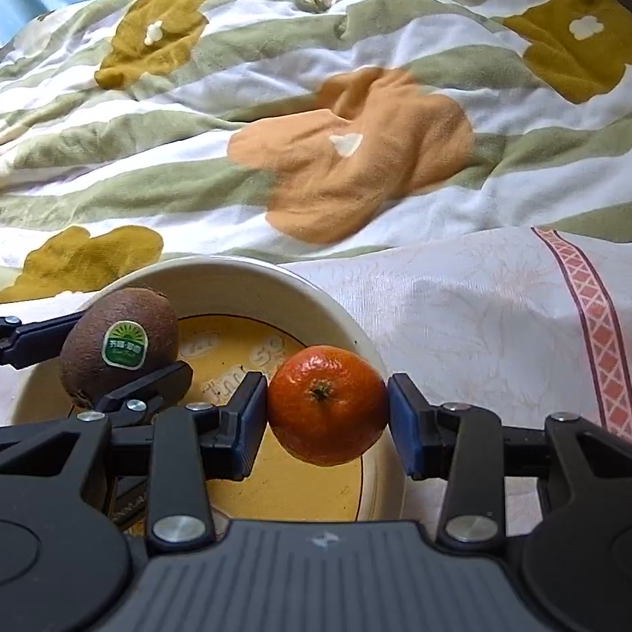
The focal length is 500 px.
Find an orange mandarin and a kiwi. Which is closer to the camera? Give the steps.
Orange mandarin: at (327, 404), depth ≈ 12.3 cm
Kiwi: at (120, 348), depth ≈ 18.5 cm
Depths: 12.3 < 18.5
Closer: orange mandarin
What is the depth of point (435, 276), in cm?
24.2
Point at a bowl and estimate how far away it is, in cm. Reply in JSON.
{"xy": [250, 277], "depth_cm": 22.6}
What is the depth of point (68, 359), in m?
0.18
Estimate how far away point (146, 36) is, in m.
0.77
